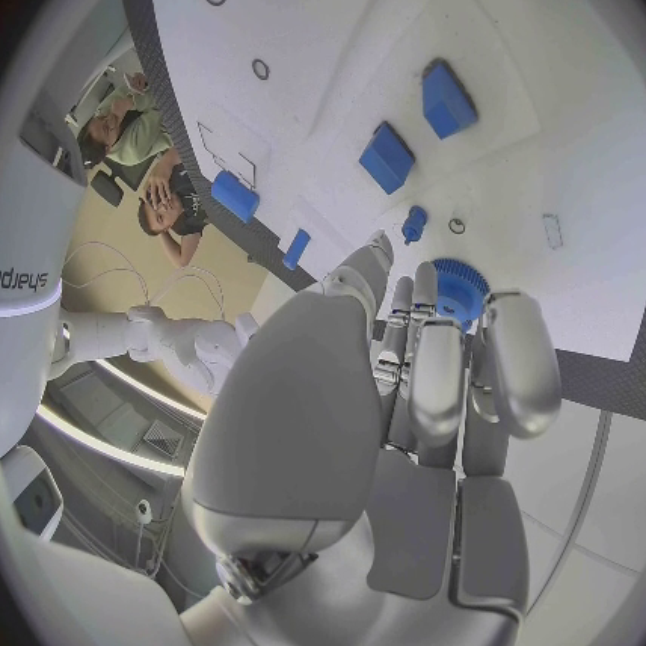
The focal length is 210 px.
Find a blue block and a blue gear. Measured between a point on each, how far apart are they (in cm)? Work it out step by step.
Blue block: pixel (385, 159), depth ≈ 7.9 cm
Blue gear: pixel (461, 289), depth ≈ 14.1 cm
Offset across the image ≈ 7.8 cm
Depth offset = 14.1 - 7.9 = 6.2 cm
Total distance = sqrt(offset across the image^2 + depth offset^2) = sqrt(7.8^2 + 6.2^2) = 10.0 cm
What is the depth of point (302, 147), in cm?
12.3
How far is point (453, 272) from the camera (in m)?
0.138
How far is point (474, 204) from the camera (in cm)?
9.2
